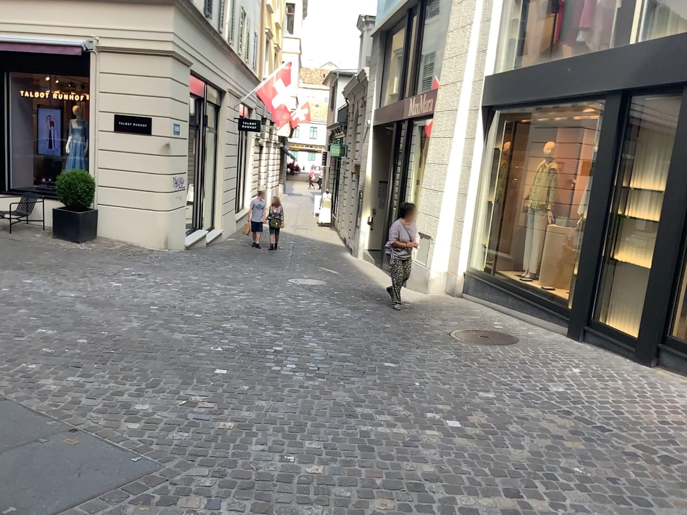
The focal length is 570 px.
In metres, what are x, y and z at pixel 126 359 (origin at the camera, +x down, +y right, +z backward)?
(0.80, -1.66, -4.45)

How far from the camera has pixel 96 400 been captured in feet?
11.8

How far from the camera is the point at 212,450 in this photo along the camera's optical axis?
3000 mm

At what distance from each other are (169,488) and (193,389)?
1.39 meters

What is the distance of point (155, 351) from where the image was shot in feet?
15.5

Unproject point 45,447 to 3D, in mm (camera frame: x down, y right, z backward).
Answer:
(959, -1473, -2869)

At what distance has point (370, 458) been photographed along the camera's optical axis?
3.04 metres

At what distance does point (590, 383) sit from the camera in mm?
4816

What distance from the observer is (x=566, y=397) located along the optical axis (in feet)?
14.4

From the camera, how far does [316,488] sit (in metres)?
2.67

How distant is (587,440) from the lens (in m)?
3.54

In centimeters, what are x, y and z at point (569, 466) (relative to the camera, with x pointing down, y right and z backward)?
(115, 127, -312)

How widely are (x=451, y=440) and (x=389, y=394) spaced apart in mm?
836

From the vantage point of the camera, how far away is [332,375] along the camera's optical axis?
4520mm
